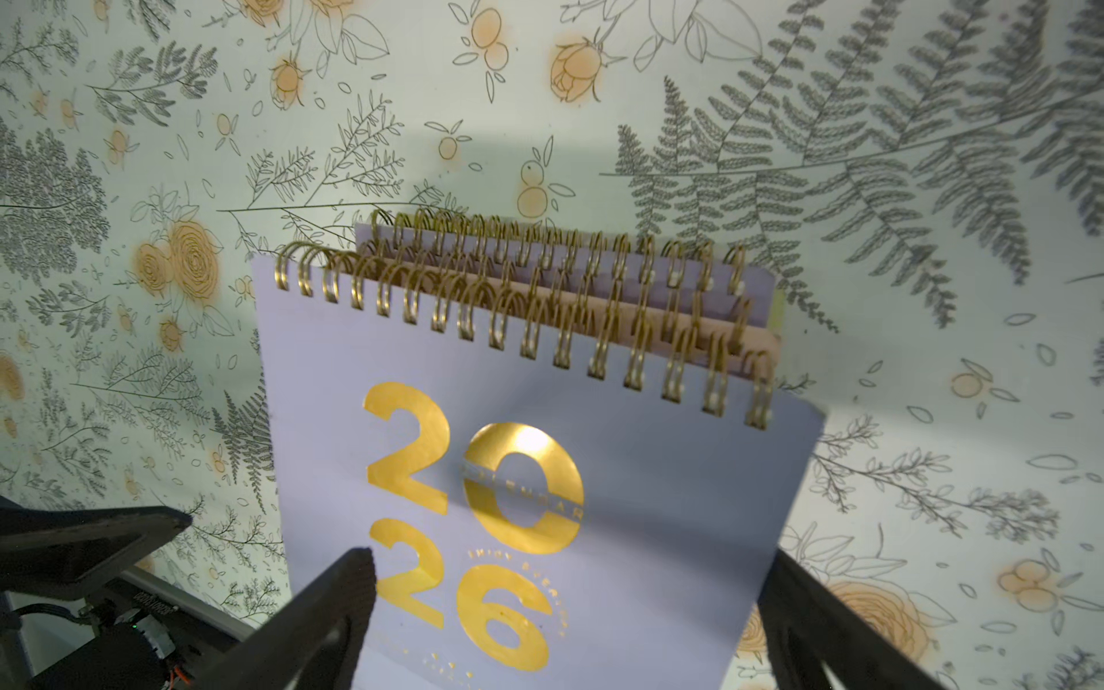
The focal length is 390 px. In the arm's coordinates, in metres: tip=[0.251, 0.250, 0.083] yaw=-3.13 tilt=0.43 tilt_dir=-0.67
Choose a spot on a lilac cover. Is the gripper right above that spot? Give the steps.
Lilac cover: pixel (692, 482)
Where the gripper would land: (567, 550)
Gap right in the picture ≈ 0.029 m
Gap up in the picture ≈ 0.025 m
Picture right, in the arm's axes = (cos(yaw), sin(yaw)) = (cos(-3.13), sin(-3.13)) = (-1.000, -0.012)
Picture up, in the arm's axes = (-sin(yaw), cos(yaw)) = (0.012, -1.000)
Move = gap right · picture right + gap up · picture up = 0.029 · (-1.000, -0.012) + 0.025 · (0.012, -1.000) = (-0.029, -0.025) m
Target = tip + move = (0.251, 0.250) + (-0.029, -0.025) = (0.222, 0.225) m
Length of the move = √((-0.029)² + (-0.025)²) = 0.038 m
Lined up (within 0.02 m)? 0.038 ≥ 0.02, so no
